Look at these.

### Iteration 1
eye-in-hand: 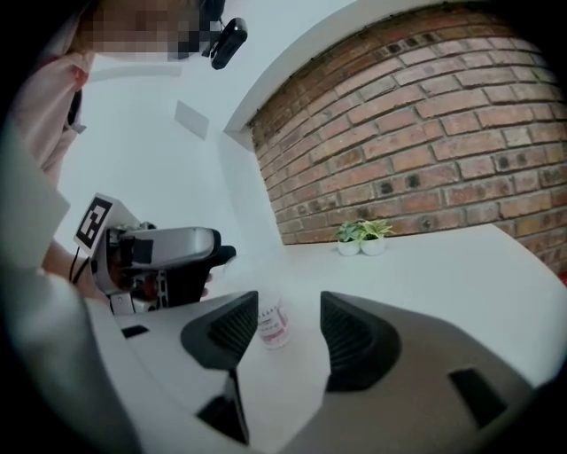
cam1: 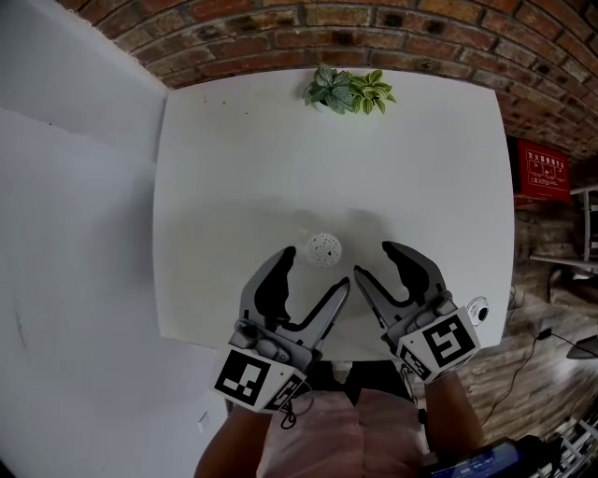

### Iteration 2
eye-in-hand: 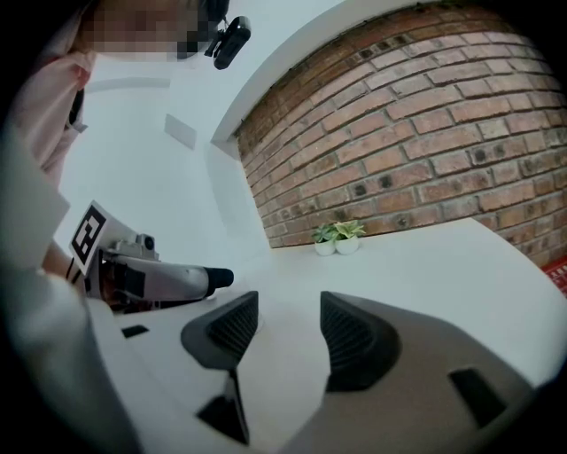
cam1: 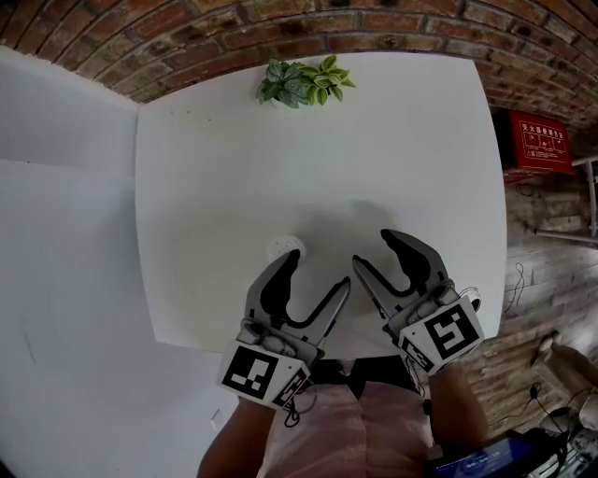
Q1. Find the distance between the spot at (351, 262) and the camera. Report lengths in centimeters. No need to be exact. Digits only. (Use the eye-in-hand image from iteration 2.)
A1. 28

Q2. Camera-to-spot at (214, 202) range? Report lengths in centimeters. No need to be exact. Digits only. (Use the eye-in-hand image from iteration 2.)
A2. 58

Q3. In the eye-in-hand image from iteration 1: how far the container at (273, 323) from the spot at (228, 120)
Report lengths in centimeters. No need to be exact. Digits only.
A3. 76

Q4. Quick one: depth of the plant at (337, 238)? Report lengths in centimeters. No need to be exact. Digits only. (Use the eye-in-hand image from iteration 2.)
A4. 32

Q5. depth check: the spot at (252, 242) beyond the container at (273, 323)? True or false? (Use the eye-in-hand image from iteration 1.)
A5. true

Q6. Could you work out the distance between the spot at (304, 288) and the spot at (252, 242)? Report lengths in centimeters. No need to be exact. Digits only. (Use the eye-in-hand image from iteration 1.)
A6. 39

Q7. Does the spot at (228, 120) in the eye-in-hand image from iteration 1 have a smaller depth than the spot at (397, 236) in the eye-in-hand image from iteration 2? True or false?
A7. false

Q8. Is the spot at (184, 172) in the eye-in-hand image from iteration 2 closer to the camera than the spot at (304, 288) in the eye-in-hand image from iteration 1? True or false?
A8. false

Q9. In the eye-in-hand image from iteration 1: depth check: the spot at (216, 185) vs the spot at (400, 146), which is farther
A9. spot at (216, 185)

